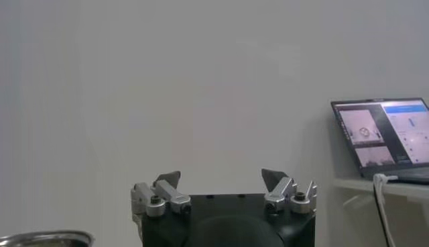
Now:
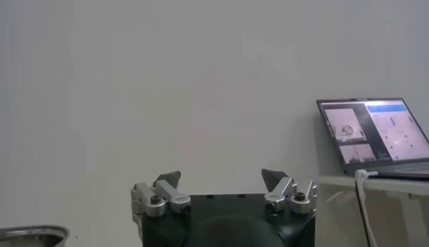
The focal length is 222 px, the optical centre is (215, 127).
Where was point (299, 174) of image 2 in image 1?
[314, 178]
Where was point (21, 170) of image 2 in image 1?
[42, 175]
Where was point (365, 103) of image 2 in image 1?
[382, 104]
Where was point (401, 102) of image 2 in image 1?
[421, 102]
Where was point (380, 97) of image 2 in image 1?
[397, 97]
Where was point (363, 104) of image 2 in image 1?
[380, 105]
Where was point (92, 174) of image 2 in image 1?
[109, 178]
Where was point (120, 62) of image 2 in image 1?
[134, 69]
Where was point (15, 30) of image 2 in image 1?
[36, 41]
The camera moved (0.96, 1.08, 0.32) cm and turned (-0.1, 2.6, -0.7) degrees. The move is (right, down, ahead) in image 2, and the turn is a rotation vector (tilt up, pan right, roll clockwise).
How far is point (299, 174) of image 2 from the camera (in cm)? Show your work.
Match in image 1: (314, 178)
Lens distortion: small
Corrected for the turn = (314, 178) rotated by (0.1, -2.6, 0.7) degrees = (302, 178)
Disparity in y = 178 - 174 = 4 px, too small to triangulate
Depth: about 71.3 cm
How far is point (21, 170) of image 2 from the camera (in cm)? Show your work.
Match in image 1: (42, 175)
Lens distortion: small
Corrected for the turn = (42, 175) rotated by (0.1, -2.6, 0.7) degrees = (25, 174)
Disparity in x = 25 - 21 = 4 px, too small to triangulate
Depth: about 58.5 cm
